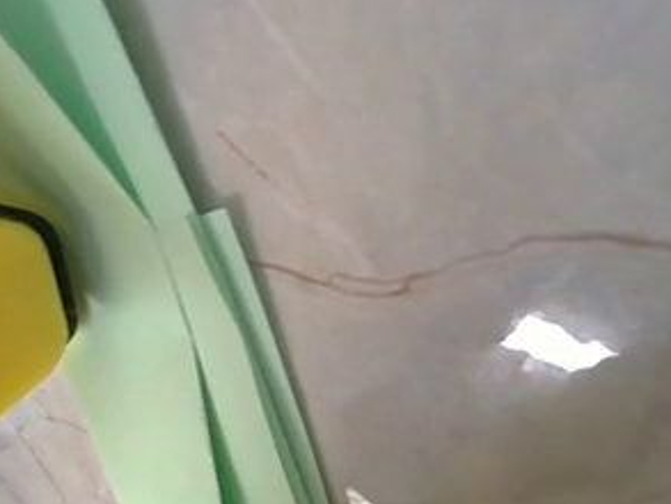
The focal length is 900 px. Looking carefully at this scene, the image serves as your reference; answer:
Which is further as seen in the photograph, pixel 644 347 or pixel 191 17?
pixel 191 17

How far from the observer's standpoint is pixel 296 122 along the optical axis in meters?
0.069

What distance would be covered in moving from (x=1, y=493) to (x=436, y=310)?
110mm

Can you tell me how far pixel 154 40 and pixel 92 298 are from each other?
0.030 m

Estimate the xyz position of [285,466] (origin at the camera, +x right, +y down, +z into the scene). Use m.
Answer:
(-0.005, 0.019, 0.080)

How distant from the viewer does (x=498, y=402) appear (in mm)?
63

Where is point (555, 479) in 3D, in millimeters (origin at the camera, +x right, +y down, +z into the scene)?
(15, 15, 61)

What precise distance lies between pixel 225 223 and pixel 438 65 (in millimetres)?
27

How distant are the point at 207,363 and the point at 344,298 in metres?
0.019

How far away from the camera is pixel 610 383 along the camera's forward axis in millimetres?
56

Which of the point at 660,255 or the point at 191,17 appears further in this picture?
the point at 191,17

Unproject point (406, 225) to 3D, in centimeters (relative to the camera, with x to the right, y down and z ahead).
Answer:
(0.5, -0.2, 6.4)

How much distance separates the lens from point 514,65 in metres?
0.055

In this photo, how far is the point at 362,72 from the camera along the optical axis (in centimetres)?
6.3

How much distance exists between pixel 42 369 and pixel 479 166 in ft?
0.170

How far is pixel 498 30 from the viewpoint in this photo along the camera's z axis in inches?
2.18

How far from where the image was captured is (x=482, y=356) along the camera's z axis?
63mm

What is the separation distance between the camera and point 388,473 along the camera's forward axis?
0.073 meters

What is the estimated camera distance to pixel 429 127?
6.1 cm
